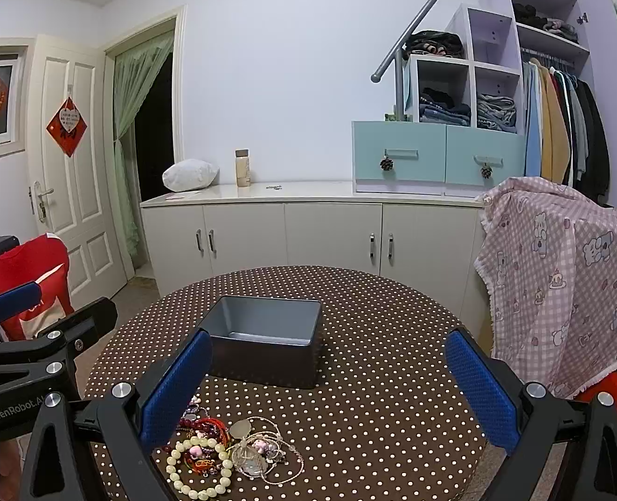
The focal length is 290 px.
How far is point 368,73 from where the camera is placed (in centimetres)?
125.1

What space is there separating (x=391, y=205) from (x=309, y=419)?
0.879m

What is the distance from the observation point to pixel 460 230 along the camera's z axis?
0.984 m

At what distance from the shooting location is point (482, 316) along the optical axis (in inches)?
42.58

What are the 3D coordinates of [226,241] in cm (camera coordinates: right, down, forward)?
(-35.2, -3.8, 120.9)

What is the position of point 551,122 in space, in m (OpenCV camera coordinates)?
(0.948, -0.515, 0.748)

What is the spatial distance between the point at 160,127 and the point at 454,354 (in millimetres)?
2566

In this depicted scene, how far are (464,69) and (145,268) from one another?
9.021ft

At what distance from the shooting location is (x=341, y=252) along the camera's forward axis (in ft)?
3.667

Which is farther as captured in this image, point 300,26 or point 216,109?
point 216,109

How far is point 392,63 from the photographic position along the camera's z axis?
1.137 metres

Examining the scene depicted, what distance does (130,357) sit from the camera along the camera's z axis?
1.130 feet

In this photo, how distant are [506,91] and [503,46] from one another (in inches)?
9.36

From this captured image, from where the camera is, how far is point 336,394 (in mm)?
293

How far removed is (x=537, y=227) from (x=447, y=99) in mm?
803

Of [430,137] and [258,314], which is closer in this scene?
[258,314]

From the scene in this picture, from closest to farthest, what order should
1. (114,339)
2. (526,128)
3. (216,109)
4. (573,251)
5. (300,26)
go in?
(114,339) → (573,251) → (526,128) → (300,26) → (216,109)

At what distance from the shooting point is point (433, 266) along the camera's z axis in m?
1.055

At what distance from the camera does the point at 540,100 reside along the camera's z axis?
74.7 centimetres

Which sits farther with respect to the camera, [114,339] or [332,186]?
[332,186]

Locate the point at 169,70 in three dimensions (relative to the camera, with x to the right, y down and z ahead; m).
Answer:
(-1.101, -1.383, 1.725)

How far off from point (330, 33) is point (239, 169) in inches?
34.95

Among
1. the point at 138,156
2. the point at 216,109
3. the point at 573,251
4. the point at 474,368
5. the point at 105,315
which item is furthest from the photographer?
the point at 138,156
